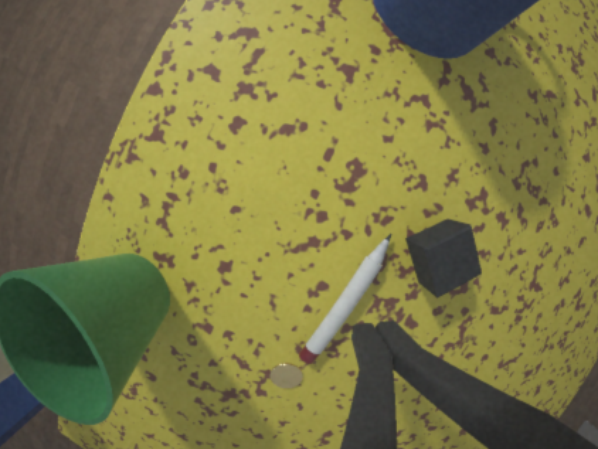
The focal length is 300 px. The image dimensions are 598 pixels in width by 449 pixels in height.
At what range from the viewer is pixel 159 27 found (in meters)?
0.816

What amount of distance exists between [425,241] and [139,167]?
181 mm

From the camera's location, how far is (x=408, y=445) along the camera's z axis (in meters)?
0.209

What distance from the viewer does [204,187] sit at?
0.175 m

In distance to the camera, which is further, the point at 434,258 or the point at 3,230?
the point at 3,230

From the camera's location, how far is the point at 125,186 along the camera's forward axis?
174mm

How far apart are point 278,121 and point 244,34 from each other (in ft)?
0.209

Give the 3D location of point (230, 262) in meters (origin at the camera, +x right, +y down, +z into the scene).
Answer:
(-0.042, 0.024, 0.182)

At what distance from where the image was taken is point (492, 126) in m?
0.171

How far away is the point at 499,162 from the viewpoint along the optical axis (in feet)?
0.574

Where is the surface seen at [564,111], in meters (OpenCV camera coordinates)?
(0.228, -0.086, 0.169)

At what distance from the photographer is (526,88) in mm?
167

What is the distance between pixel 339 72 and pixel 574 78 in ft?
0.754

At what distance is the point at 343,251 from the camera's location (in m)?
0.181

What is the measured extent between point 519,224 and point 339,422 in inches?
8.00
